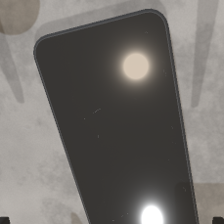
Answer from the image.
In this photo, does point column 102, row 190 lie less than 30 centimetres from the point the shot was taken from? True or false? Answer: True.
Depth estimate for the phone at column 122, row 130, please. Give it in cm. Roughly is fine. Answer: Close to 14 centimetres.
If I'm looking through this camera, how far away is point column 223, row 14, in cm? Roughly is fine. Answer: That's 12 centimetres.
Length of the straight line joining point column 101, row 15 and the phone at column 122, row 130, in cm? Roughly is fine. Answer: That's roughly 7 centimetres.
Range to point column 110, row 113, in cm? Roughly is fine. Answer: About 13 centimetres from the camera.
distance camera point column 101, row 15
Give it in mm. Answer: Maybe 130 millimetres.
